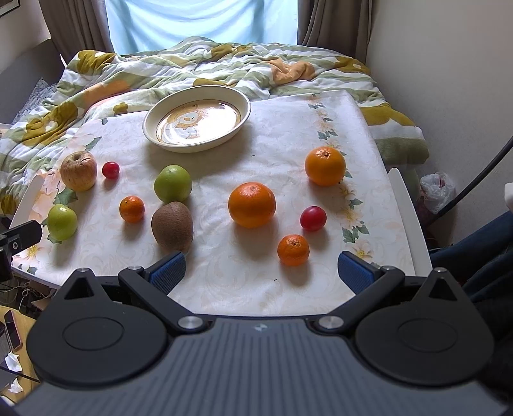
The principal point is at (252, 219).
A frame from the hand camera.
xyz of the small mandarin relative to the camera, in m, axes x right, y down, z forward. 0.035, 0.056, 0.246
